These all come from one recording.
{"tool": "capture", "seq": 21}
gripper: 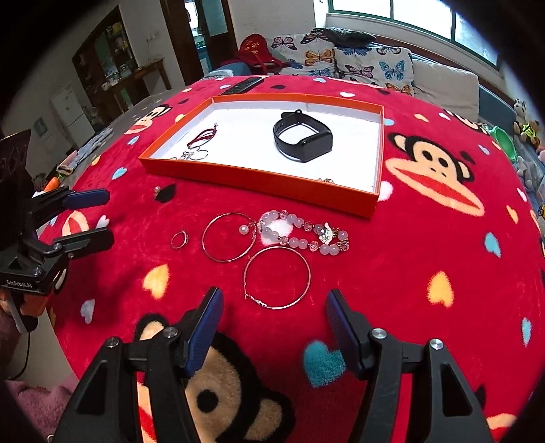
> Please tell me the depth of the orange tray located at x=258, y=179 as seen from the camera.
about 17.9 centimetres
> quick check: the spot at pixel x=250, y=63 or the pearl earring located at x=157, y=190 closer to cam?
the pearl earring located at x=157, y=190
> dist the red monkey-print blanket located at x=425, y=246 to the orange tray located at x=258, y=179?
about 15.8 centimetres
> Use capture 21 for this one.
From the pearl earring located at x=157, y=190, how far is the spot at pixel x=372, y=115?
about 30.7 centimetres
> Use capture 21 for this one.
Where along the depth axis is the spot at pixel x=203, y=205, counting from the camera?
about 19.8 centimetres
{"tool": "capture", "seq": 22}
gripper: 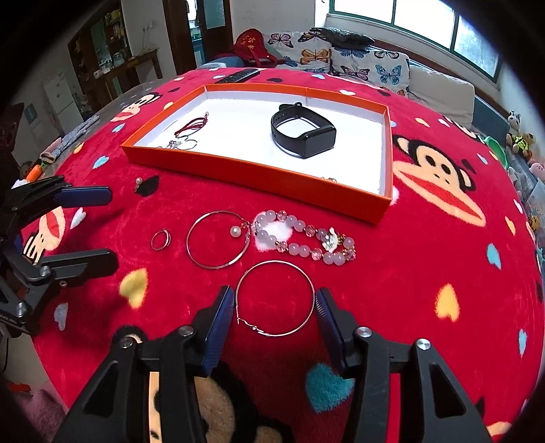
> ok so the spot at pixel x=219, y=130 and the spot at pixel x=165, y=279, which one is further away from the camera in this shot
the spot at pixel x=219, y=130
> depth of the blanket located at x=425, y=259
about 13.3 centimetres
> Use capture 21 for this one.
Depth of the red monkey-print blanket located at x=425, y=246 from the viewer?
about 14.5 centimetres
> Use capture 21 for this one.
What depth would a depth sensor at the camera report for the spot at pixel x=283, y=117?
about 25.7 centimetres
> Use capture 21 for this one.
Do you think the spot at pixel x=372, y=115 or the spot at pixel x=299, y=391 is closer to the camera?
the spot at pixel x=299, y=391
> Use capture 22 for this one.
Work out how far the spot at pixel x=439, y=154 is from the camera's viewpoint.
about 21.1 centimetres
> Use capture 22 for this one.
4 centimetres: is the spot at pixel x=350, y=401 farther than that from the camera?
yes
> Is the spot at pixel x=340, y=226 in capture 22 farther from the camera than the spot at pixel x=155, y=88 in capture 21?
no
